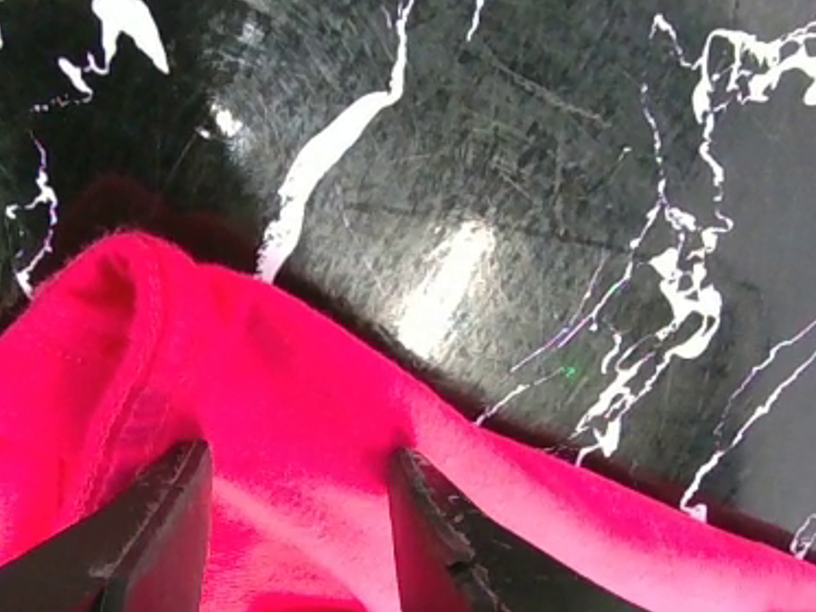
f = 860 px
Operator: How big is the sideways gap from the hand to the crimson cloth located at <241, 372>, and which way?
Robot: Just about 9 millimeters left.
Operator: What forward advance puts the fingertips level with the crimson cloth located at <241, 372>?
Robot: 8 millimeters along the approach axis.
